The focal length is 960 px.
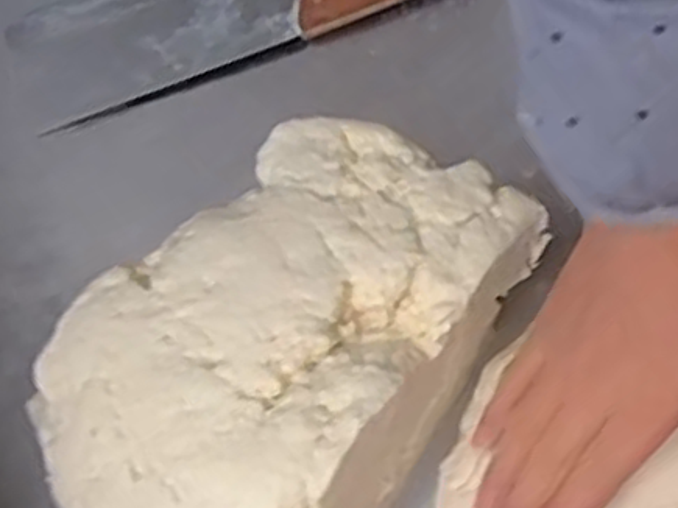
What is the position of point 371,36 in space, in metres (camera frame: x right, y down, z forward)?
(0.022, -0.138, 0.627)

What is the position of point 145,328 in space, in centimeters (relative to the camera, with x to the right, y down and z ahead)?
(-9.0, 3.6, 46.1)

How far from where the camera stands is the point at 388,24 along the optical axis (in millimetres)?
627

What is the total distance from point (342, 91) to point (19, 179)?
0.21m

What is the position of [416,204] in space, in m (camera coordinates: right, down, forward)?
(0.040, -0.024, 0.486)

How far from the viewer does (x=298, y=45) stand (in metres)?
0.62

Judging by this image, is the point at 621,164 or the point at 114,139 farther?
the point at 114,139

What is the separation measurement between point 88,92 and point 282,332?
10.65 inches

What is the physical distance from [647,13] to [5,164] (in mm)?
424

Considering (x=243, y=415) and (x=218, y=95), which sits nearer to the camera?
(x=243, y=415)

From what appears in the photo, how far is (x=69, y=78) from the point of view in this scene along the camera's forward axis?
64.6cm

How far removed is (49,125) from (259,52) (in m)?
0.14

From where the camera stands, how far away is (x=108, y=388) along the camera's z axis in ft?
1.49

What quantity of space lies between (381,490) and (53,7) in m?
0.39

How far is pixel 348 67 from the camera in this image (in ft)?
2.05

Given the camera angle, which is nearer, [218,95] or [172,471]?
[172,471]

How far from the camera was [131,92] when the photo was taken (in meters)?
0.62

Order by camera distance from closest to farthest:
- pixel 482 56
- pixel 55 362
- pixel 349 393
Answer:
pixel 349 393, pixel 55 362, pixel 482 56

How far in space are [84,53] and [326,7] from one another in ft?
0.53

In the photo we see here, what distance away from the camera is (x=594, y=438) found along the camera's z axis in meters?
0.42

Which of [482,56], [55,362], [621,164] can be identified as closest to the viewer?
[621,164]

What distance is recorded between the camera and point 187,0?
2.103ft

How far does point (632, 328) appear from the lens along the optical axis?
0.41 m
